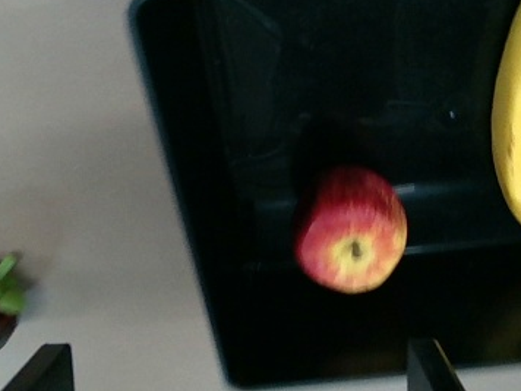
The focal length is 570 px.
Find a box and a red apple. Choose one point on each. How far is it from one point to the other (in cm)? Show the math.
Box: pixel (299, 60), depth ≈ 34.0 cm
Red apple: pixel (351, 227), depth ≈ 32.2 cm
Offset in the image plane ≈ 10.1 cm
Depth offset = 34.0 − 32.2 = 1.8 cm
Straight-line distance = √(offset in the image plane² + depth offset²) = √(10.1² + 1.8²) = 10.3 cm
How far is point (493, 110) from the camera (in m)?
0.343
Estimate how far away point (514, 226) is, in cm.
40.2
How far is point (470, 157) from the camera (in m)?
0.375
